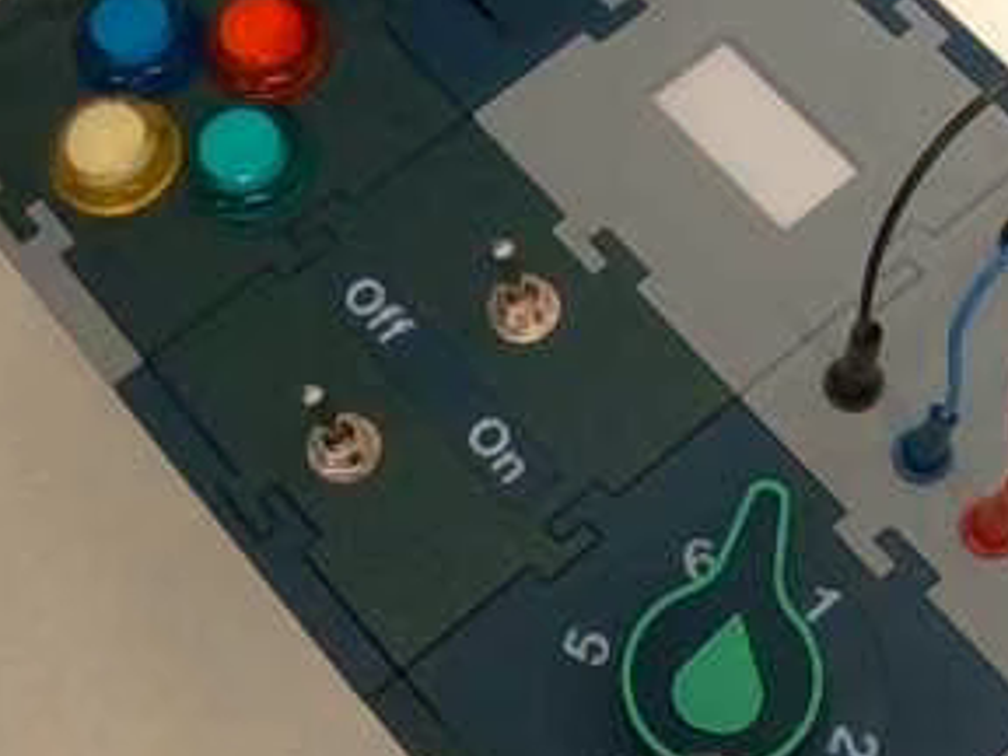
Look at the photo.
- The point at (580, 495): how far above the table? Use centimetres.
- 8.6 cm
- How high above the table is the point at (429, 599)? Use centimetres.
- 8.6 cm
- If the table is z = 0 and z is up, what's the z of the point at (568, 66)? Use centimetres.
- 8.6 cm
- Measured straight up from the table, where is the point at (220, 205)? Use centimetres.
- 8.7 cm
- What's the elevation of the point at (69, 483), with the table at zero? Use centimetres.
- 0.0 cm
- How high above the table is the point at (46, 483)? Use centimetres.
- 0.0 cm
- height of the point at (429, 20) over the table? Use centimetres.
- 8.6 cm
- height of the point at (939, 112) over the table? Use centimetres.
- 8.5 cm
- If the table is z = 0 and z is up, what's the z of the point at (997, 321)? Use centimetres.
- 8.6 cm
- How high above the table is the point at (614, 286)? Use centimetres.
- 8.6 cm
